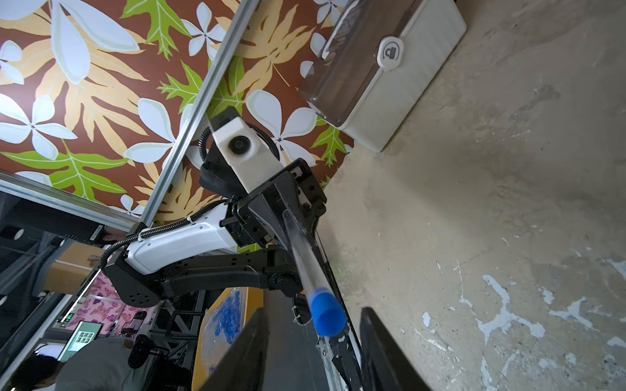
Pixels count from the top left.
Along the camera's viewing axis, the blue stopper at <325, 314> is 9 cm out.
